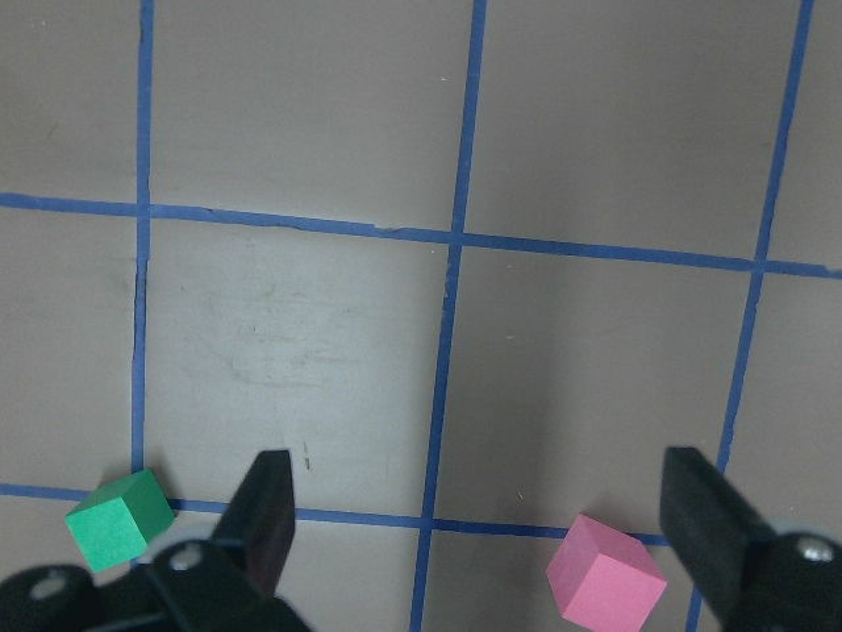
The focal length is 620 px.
### If the pink cube at (607, 579) and the green cube at (112, 526) swapped places, which one would move leftward in the picture, the green cube at (112, 526) or the pink cube at (607, 579)?
the pink cube

### Suppose a robot labels objects in order along a horizontal pass, and the pink cube at (607, 579) gets a later label than the green cube at (112, 526). Did it start at the left or right?
left

